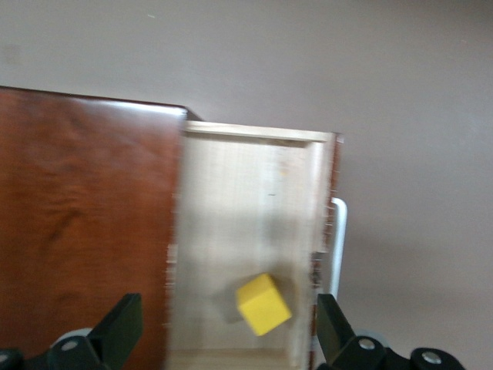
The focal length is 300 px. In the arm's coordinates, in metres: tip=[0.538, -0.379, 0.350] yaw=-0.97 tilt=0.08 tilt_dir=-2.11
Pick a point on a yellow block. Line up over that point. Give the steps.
Yellow block: pixel (264, 304)
Spot straight below the gripper: (235, 205)
Error right in the image ≈ 0.033 m
Error up in the image ≈ -0.117 m
Image right, in the arm's axes = (cos(yaw), sin(yaw)) = (cos(-0.97), sin(-0.97)) = (0.565, -0.825)
Image up, in the arm's axes = (-sin(yaw), cos(yaw)) = (0.825, 0.565)
Move = error right × image right + error up × image up = 0.033 × (0.565, -0.825) + (-0.117) × (0.825, 0.565) = (-0.078, -0.093) m
Target = tip + move = (0.538, -0.379) + (-0.078, -0.093) = (0.460, -0.472) m
Length of the move = √((-0.078)² + (-0.093)²) = 0.121 m
Lined up to begin with (within 0.02 m)? 0.121 ≥ 0.02, so no
